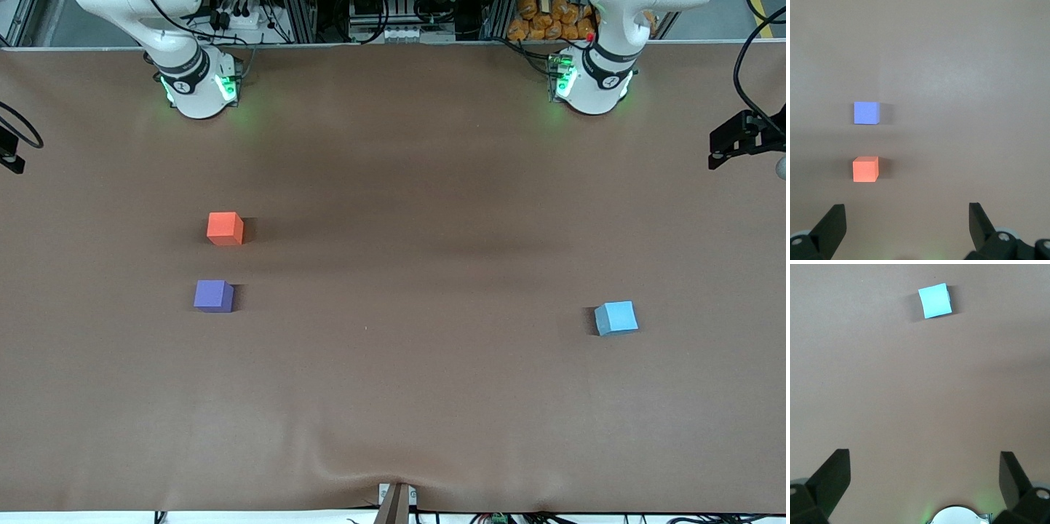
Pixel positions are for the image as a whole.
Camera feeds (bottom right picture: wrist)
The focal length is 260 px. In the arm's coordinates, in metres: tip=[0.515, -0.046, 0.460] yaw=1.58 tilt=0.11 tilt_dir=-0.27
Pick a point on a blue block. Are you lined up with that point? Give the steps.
Blue block: at (935, 300)
Spot straight below the gripper: (942, 358)
Offset right in the image ≈ -0.012 m
Offset up in the image ≈ 0.130 m
Image right, in the arm's axes = (cos(yaw), sin(yaw)) = (cos(1.58), sin(1.58)) = (-0.009, 1.000)
Image up, in the arm's axes = (-sin(yaw), cos(yaw)) = (-1.000, -0.009)
Move = offset right · image right + offset up · image up = -0.012 · (-0.009, 1.000) + 0.130 · (-1.000, -0.009) = (-0.130, -0.013) m
New position = tip + move = (0.515, -0.046) + (-0.130, -0.013) = (0.385, -0.059) m
Length of the move = √((-0.130)² + (-0.013)²) = 0.131 m
Lined up (within 0.02 m)? 0.131 ≥ 0.02, so no
